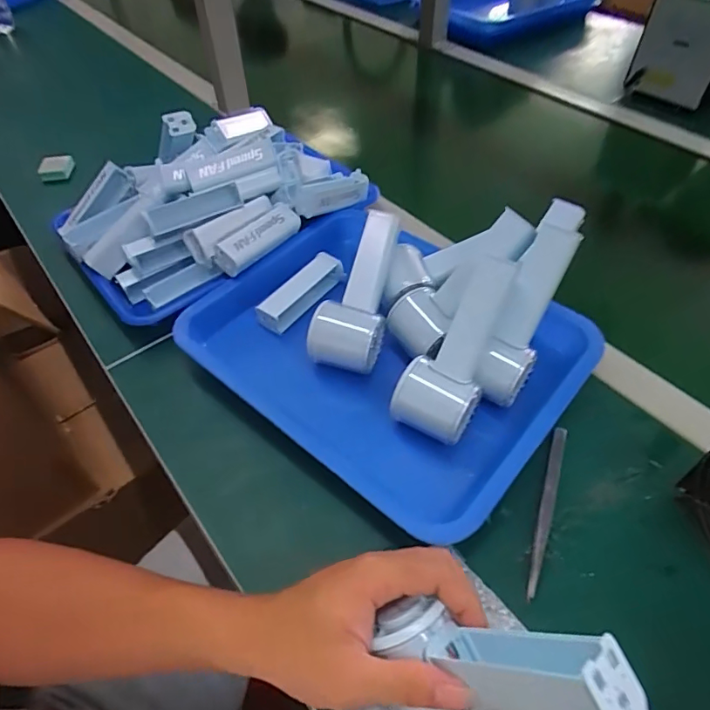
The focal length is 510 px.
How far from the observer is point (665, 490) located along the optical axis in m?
0.394

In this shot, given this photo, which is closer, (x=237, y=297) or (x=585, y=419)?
(x=585, y=419)

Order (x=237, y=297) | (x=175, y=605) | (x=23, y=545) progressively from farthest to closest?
(x=237, y=297), (x=23, y=545), (x=175, y=605)

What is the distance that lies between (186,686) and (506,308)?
430 mm

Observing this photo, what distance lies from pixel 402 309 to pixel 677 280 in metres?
0.997

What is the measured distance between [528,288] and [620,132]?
0.677 m

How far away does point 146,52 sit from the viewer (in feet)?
3.456

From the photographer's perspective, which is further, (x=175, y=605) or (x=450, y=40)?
(x=450, y=40)

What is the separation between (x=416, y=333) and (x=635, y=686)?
308mm

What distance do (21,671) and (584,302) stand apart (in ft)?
4.279

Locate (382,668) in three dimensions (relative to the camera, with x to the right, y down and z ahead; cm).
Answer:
(1.4, 16.2, 26.3)

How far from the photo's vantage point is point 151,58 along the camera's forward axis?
1.021m

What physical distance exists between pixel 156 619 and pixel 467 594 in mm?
185

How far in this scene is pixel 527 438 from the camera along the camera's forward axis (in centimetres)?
39.1

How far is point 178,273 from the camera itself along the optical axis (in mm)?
533

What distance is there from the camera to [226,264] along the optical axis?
0.514 meters

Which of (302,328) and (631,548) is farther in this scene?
(302,328)

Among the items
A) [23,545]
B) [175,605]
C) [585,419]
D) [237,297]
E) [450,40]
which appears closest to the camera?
[175,605]

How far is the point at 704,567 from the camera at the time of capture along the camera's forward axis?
0.358 m

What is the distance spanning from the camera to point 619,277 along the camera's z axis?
1.216 meters

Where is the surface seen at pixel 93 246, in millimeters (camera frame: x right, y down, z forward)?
(-283, -118, 551)

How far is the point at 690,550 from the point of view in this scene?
1.201 feet

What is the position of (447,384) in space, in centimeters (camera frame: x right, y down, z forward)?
(7.2, 2.3, 39.7)
